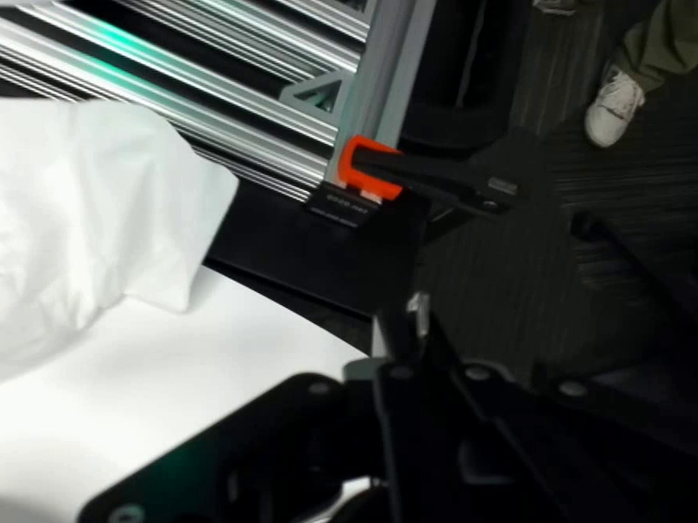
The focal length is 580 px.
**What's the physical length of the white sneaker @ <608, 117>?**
0.172 metres

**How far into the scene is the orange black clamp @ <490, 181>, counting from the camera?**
0.317 metres

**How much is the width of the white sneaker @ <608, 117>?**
0.092 metres

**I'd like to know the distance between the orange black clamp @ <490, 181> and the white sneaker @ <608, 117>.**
1.216 metres

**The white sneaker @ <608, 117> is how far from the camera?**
1.321 metres

